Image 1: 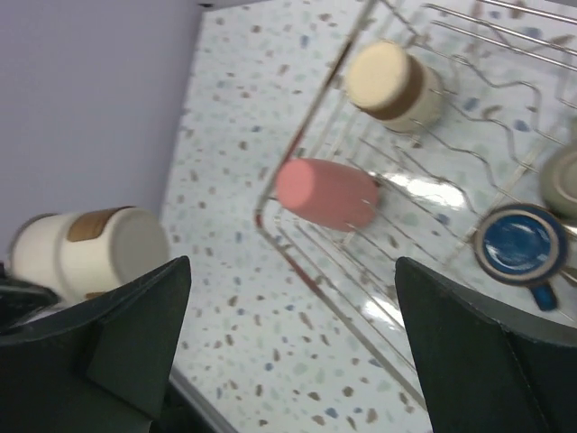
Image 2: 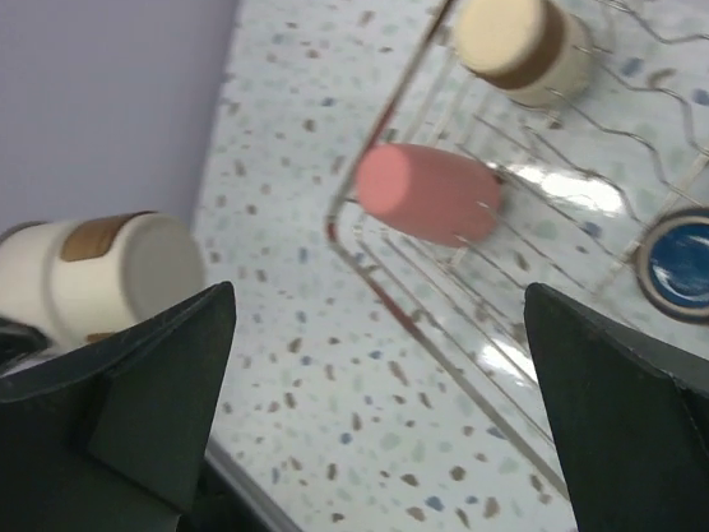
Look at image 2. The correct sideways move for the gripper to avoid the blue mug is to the left.
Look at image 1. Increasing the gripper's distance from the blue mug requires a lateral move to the left.
